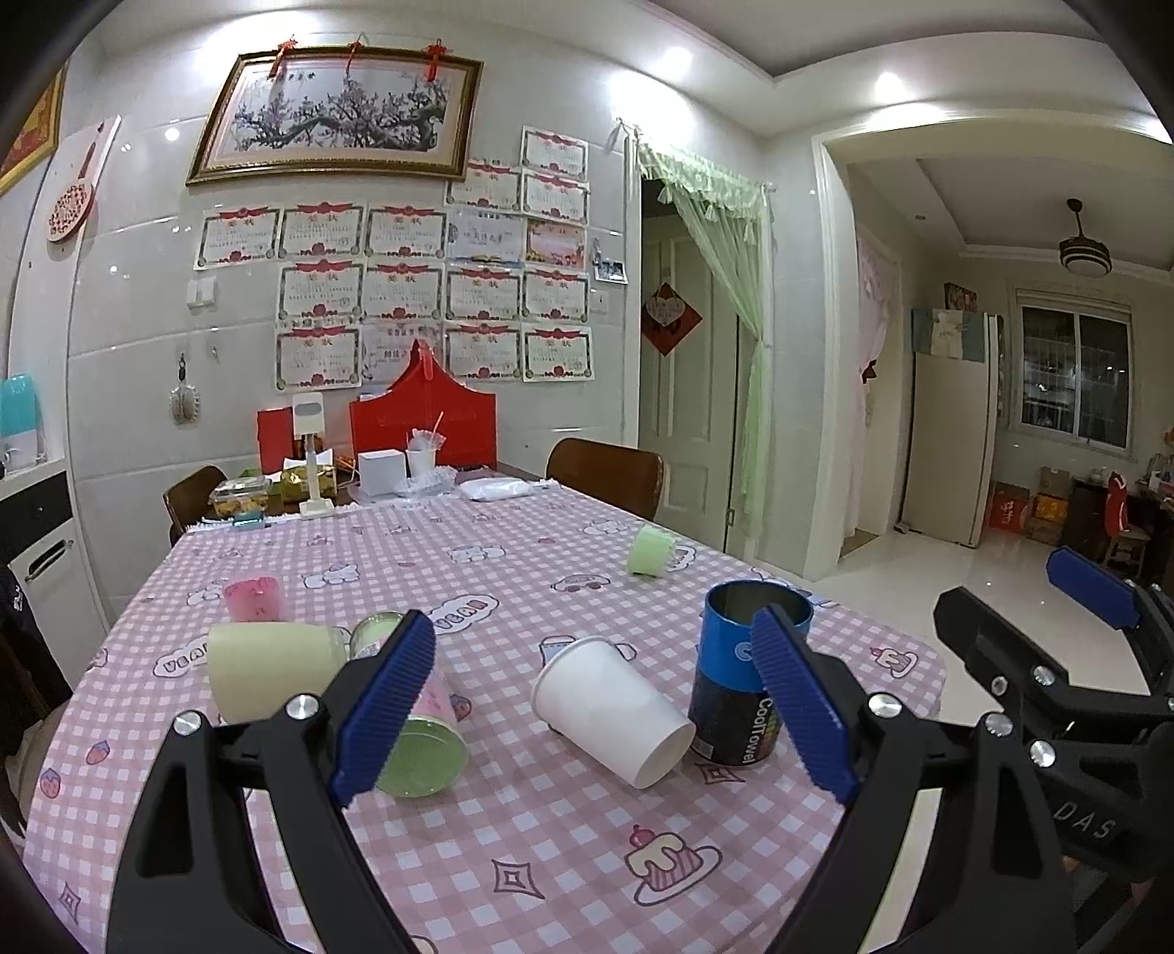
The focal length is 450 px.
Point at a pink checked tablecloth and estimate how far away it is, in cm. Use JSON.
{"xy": [529, 830], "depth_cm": 19.8}
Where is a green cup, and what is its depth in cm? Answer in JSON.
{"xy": [650, 551], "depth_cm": 52.8}
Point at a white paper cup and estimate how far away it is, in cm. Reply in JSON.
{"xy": [613, 709], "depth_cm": 23.6}
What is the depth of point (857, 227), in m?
1.924
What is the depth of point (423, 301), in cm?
125.8
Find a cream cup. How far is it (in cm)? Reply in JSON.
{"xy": [272, 679], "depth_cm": 22.9}
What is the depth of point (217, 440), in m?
0.986
